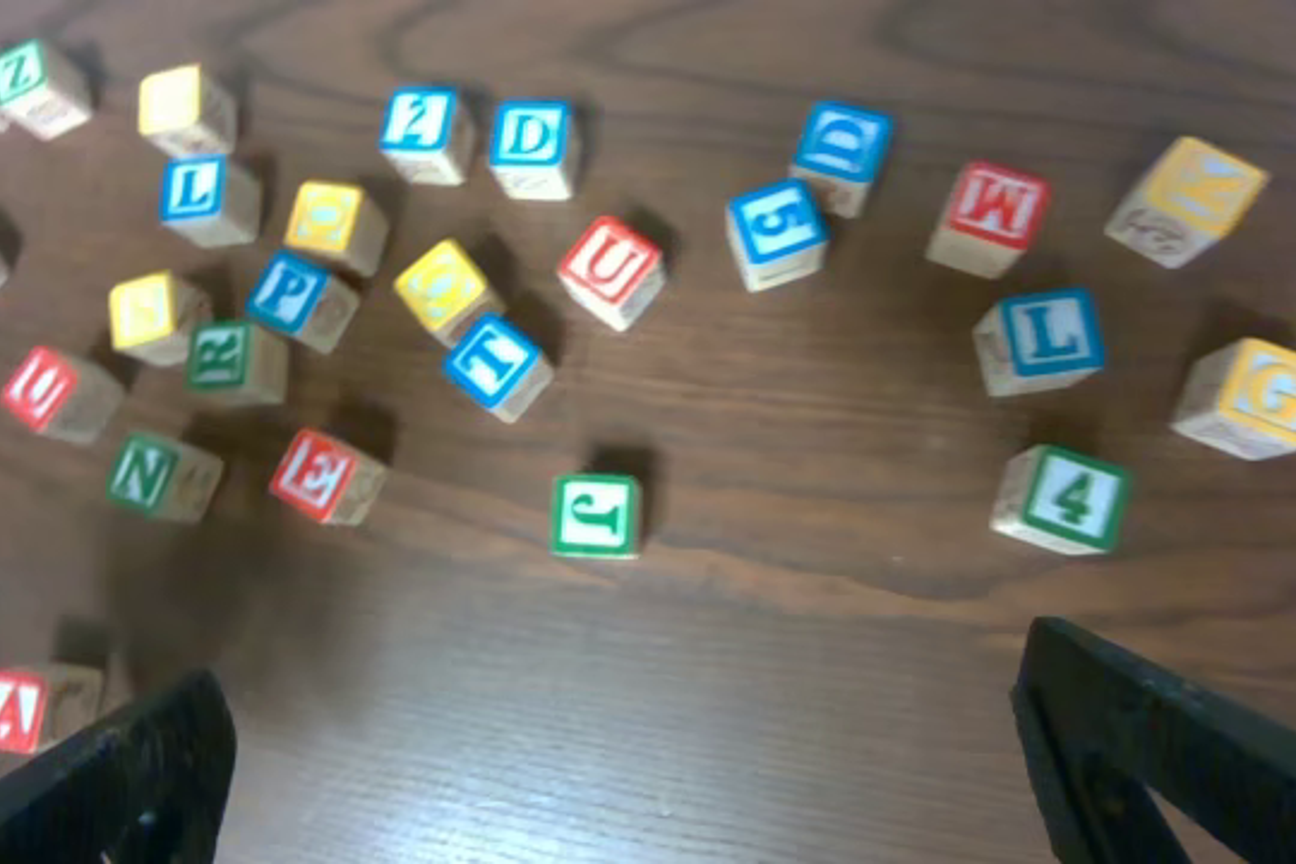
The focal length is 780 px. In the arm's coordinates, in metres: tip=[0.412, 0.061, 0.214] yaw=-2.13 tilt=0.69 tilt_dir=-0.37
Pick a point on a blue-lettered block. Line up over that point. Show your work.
Blue-lettered block: pixel (1040, 327)
Spot straight below the gripper: (684, 654)
Offset right in the image ~ 0.131 m
Offset up in the image ~ 0.115 m
Image right, in the arm's axes = (cos(yaw), sin(yaw)) = (cos(-2.13), sin(-2.13)) = (-0.531, -0.848)
Image up, in the arm's axes = (-sin(yaw), cos(yaw)) = (0.848, -0.531)
Move = offset right * image right + offset up * image up = 0.131 * (-0.531, -0.848) + 0.115 * (0.848, -0.531) = (0.028, -0.172) m
Goal = tip + move = (0.412, 0.061) + (0.028, -0.172) = (0.440, -0.111) m
Length of the move = sqrt(0.028**2 + (-0.172)**2) = 0.174 m
Lined up already (within 0.02 m)? 0.174 >= 0.02, so no
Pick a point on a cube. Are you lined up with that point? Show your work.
Cube: pixel (1184, 207)
Spot straight below the gripper: (684, 654)
Offset right in the image ~ 0.185 m
Offset up in the image ~ 0.157 m
Image right, in the arm's axes = (cos(yaw), sin(yaw)) = (cos(-2.13), sin(-2.13)) = (-0.531, -0.848)
Image up, in the arm's axes = (-sin(yaw), cos(yaw)) = (0.848, -0.531)
Move = offset right * image right + offset up * image up = 0.185 * (-0.531, -0.848) + 0.157 * (0.848, -0.531) = (0.035, -0.240) m
Goal = tip + move = (0.412, 0.061) + (0.035, -0.240) = (0.447, -0.179) m
Length of the move = sqrt(0.035**2 + (-0.240)**2) = 0.243 m
Lined up (within 0.02 m)? 0.243 >= 0.02, so no
